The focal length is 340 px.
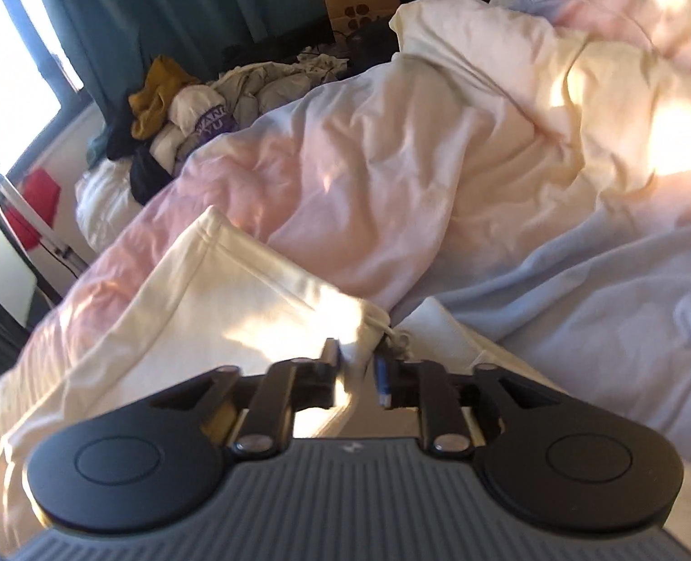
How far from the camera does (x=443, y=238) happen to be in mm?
237

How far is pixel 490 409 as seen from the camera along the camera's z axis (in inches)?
2.75

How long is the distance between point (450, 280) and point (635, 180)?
7.37 inches

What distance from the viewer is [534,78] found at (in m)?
0.270

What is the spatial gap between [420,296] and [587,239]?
0.131m

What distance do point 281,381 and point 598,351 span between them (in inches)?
7.26

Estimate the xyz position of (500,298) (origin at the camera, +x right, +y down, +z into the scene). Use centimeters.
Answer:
(10.1, 1.2, 20.5)

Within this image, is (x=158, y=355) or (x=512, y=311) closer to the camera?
(x=512, y=311)

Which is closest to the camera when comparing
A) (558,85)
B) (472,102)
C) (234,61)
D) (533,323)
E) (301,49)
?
(533,323)

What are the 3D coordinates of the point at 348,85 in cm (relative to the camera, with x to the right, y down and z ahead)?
(0.2, -24.5, 37.6)

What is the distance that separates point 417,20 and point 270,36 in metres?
1.016

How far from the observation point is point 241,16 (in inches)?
40.38

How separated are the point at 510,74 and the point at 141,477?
43.0 centimetres

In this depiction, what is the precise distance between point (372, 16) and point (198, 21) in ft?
2.284

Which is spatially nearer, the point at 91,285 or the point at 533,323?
the point at 533,323

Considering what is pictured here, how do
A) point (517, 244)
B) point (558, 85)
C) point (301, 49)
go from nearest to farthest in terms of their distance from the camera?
1. point (517, 244)
2. point (558, 85)
3. point (301, 49)

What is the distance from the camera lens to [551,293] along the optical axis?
0.625 feet

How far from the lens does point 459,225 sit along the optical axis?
23.6 cm

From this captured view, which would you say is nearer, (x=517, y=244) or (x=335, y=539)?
(x=335, y=539)

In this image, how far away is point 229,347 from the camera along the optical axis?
0.210m

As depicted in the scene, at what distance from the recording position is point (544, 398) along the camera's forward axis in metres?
0.069

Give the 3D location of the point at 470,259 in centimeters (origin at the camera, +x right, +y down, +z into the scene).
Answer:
(8.7, -1.4, 22.5)

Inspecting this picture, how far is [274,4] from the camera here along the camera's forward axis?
1057mm
